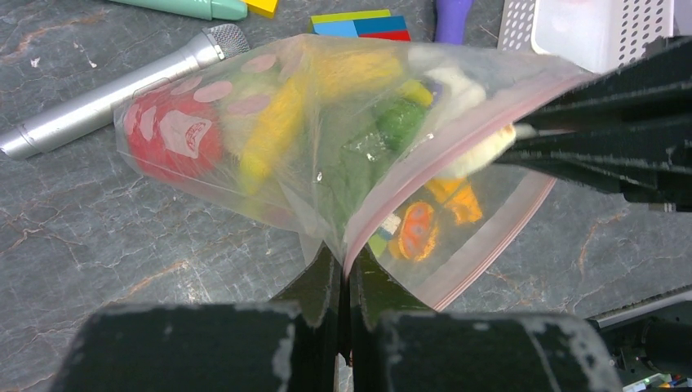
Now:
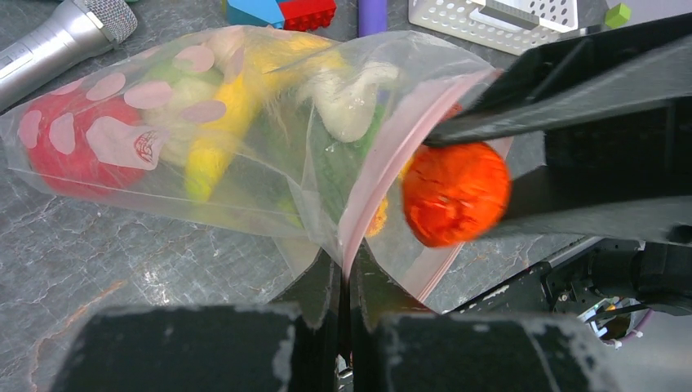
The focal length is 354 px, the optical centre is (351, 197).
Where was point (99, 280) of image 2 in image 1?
[164, 258]
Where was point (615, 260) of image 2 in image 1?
[676, 333]
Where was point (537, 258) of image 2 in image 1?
[584, 314]
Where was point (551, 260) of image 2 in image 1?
[600, 319]
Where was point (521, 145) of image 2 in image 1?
[579, 195]
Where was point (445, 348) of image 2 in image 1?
on the gripper
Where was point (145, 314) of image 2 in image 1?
on the gripper
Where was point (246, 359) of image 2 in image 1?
on the gripper
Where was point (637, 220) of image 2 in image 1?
out of view
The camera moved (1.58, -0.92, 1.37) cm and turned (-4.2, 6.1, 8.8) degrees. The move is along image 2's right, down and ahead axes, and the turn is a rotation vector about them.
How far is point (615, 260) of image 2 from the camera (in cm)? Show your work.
Match in image 1: (676, 333)
Lens distortion: small
Without the rotation = (676, 333) rotated by (4.2, -6.1, -8.8) degrees = (620, 251)
Parallax in y = 251 − 260 = -9 px, too small to triangulate
Depth ≈ 45.6 cm
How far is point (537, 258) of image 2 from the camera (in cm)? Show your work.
Match in image 1: (584, 314)
Lens distortion: small
Without the rotation = (584, 314) rotated by (4.2, -6.1, -8.8) degrees = (542, 249)
Parallax in y = 249 − 258 = -9 px, too small to triangulate
Depth ≈ 47.4 cm
